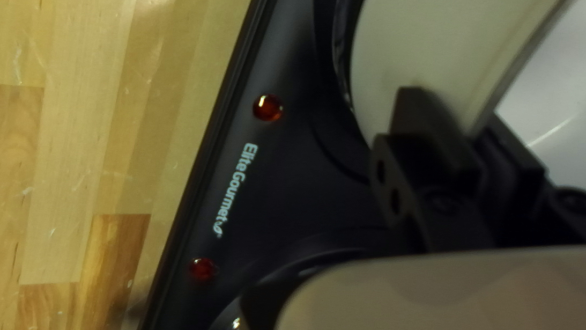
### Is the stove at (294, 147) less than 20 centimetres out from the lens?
nope

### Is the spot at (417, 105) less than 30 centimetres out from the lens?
yep

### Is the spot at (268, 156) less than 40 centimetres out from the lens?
yep

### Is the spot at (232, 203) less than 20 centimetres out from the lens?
nope

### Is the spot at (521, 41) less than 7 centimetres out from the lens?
nope

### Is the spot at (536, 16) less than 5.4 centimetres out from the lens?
nope

